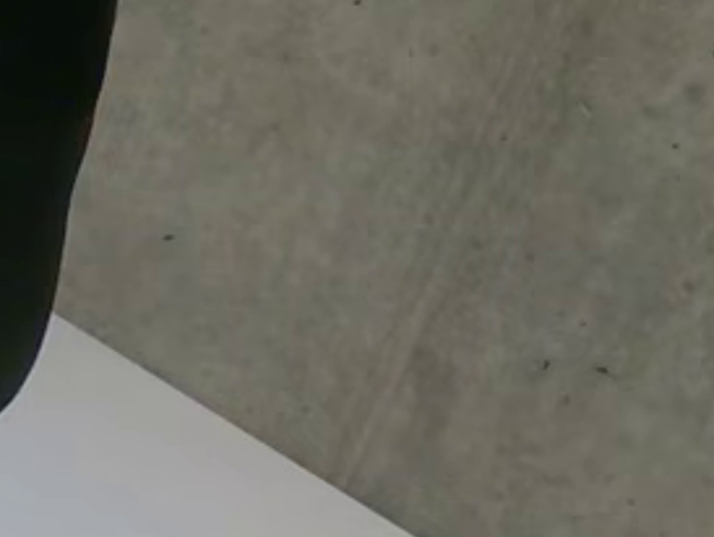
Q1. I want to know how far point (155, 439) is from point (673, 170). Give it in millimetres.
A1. 384

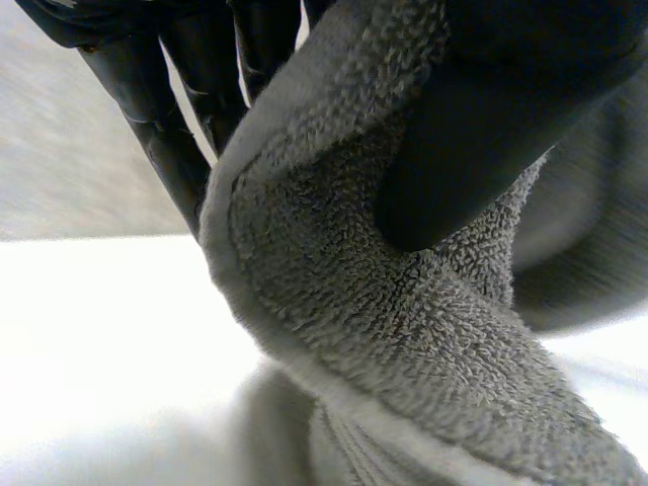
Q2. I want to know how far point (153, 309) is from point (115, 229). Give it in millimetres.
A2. 329

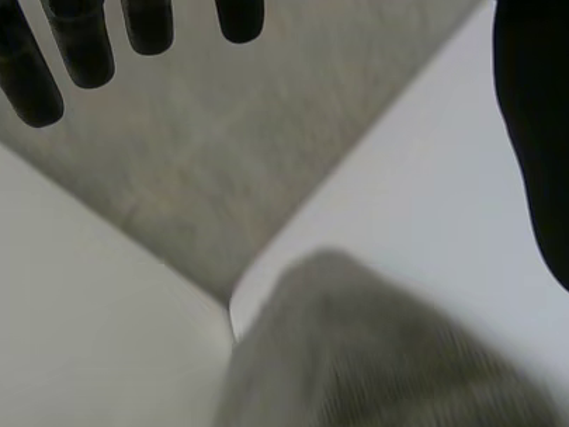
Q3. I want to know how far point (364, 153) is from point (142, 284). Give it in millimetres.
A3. 254

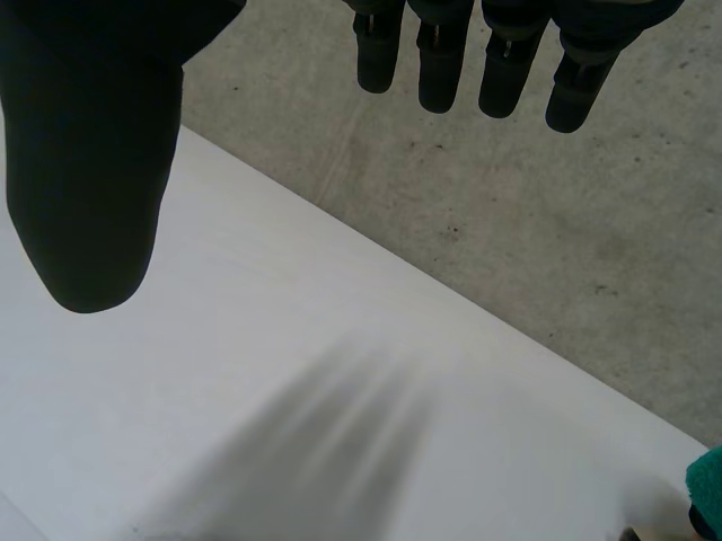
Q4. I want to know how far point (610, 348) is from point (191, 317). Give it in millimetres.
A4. 532

